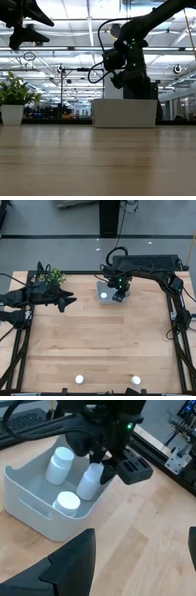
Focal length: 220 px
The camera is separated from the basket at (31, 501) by 32.5 cm.
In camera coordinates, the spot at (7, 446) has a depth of 46.6 cm.
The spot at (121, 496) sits 51.3 cm from the camera.
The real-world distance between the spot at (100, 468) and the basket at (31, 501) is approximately 15.3 cm.
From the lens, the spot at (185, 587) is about 41.2 cm away.
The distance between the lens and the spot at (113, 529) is 43.8 cm.
